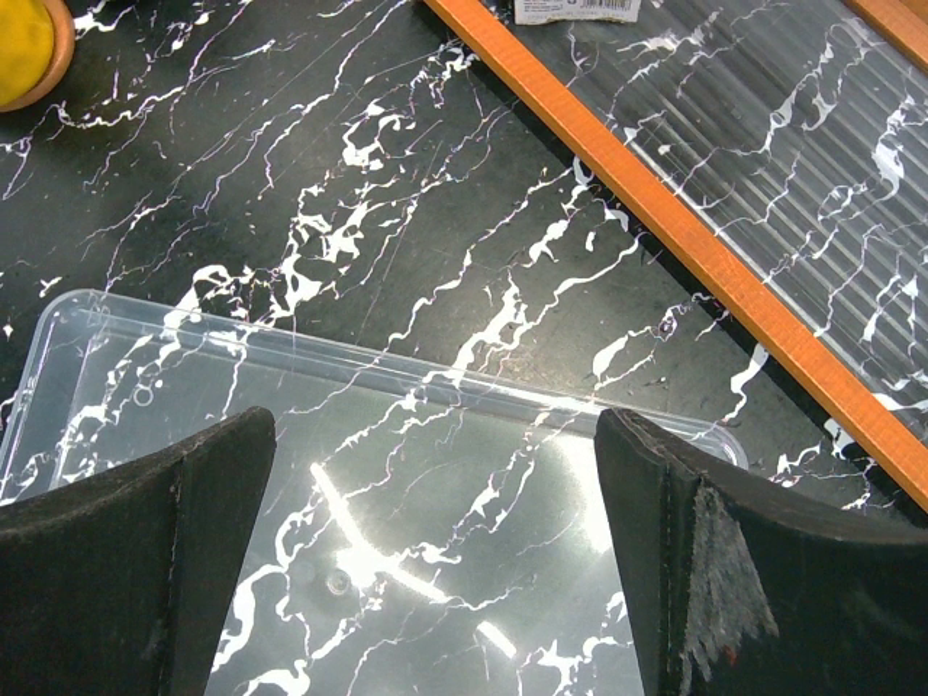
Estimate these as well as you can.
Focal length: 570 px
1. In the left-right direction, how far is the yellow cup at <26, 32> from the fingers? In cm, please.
left: 23.5
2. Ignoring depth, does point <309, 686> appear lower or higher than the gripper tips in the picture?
lower
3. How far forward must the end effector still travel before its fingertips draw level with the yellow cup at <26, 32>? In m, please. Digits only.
0.265
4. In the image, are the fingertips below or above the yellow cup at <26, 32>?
below
